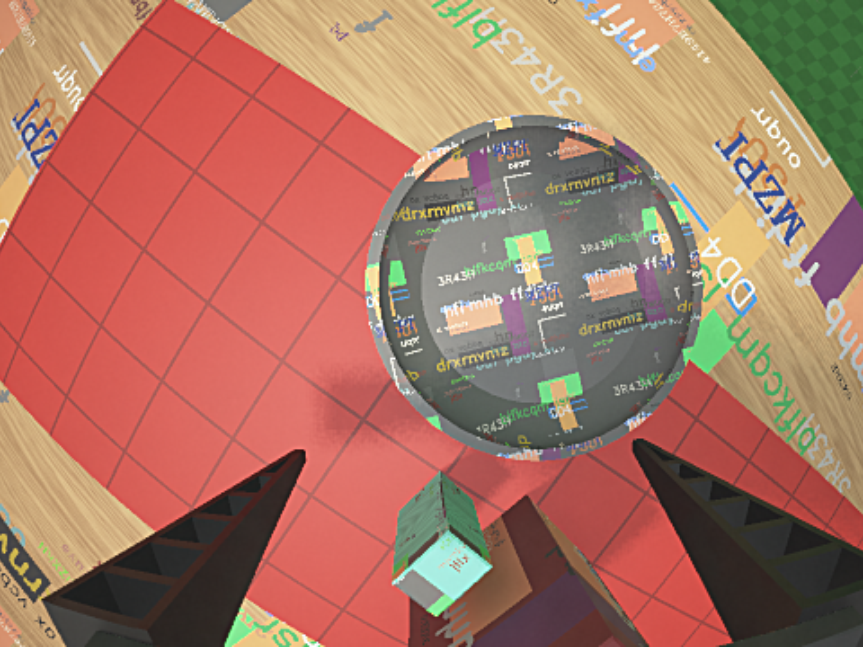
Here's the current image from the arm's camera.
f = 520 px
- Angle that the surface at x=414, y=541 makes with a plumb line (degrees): 0
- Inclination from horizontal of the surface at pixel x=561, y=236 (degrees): 0
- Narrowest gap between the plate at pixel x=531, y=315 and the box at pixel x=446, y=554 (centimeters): 2
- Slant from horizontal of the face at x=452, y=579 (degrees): 0
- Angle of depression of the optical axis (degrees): 89
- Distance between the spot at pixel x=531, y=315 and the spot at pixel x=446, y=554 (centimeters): 10
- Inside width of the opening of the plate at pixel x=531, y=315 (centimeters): 13
